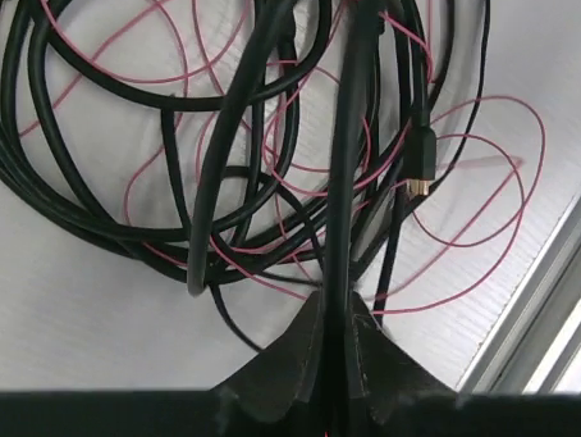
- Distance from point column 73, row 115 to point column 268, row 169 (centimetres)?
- About 8.0 centimetres apart.
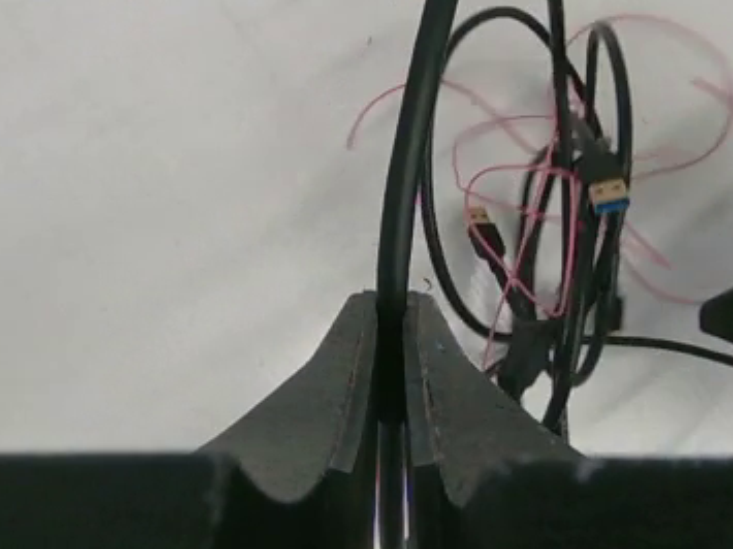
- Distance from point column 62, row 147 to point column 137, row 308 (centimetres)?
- About 9.7 centimetres apart.
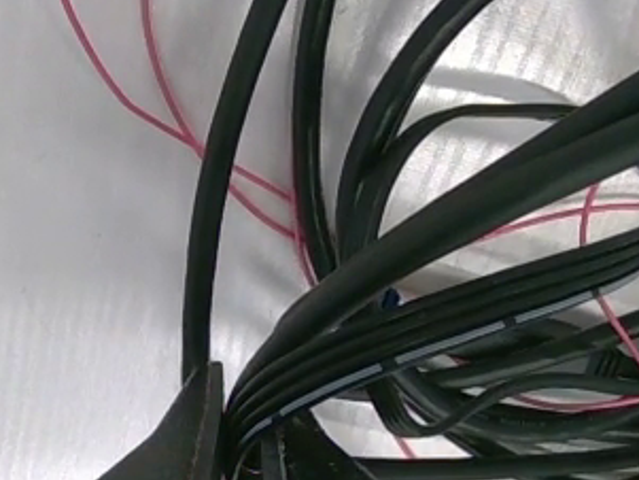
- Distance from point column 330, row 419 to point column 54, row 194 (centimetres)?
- About 7.9 centimetres apart.
